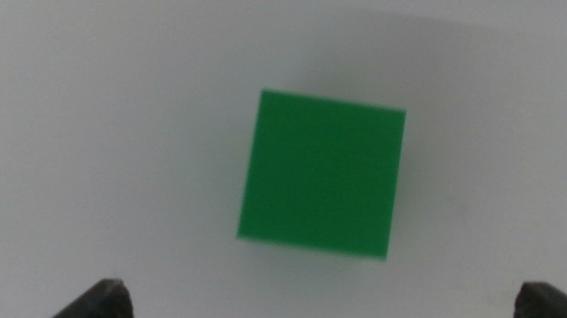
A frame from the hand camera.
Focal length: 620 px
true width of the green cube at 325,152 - 5.2 centimeters
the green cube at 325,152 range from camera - 22.0 centimeters
